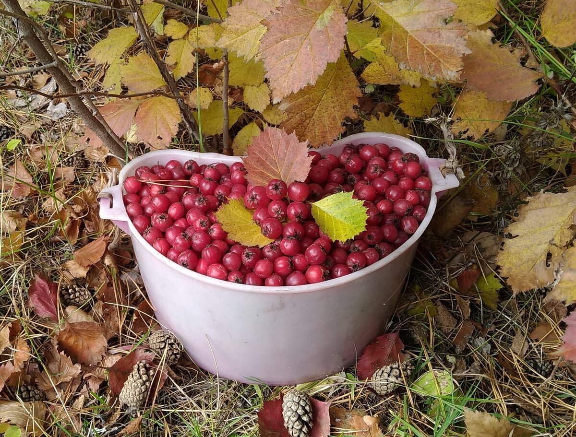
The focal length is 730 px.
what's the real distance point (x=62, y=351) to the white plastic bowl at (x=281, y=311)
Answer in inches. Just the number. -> 9.3
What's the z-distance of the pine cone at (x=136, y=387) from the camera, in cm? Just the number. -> 66.2
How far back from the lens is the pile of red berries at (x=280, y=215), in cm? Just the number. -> 60.9
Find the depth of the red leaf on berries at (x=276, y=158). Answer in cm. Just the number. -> 63.2
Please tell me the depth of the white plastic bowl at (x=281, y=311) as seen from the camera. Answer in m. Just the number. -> 0.601
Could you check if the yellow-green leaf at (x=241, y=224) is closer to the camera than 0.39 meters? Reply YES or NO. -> NO
